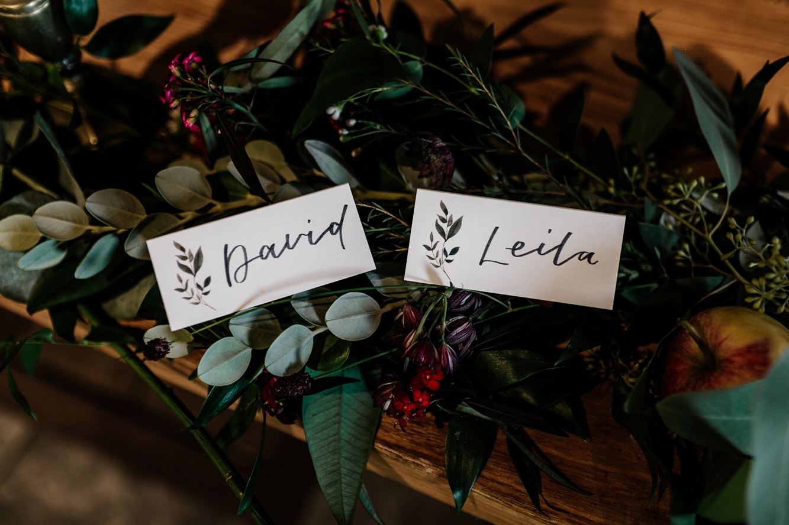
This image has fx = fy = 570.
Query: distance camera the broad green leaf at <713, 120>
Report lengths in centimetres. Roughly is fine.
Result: 24 cm
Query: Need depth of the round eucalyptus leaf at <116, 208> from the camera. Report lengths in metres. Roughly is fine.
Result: 0.26 m
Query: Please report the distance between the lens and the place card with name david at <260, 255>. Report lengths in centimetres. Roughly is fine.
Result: 23 cm
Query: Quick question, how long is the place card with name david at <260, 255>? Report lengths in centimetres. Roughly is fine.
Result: 9 cm
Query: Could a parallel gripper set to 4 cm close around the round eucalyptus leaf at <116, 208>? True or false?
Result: True
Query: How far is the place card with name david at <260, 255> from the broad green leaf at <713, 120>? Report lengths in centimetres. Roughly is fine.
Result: 20 cm
